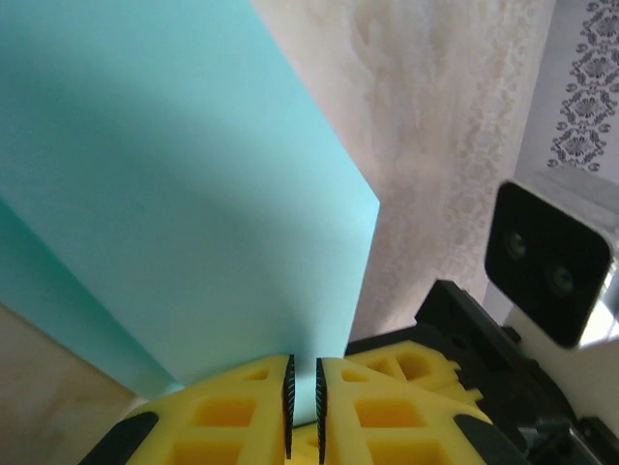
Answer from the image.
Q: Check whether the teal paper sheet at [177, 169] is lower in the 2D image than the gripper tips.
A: no
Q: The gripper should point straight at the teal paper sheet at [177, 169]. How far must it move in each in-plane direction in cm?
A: left: 2.1, up: 5.4
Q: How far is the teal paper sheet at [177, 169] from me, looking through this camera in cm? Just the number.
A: 6.2
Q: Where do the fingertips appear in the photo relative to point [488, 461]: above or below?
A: above
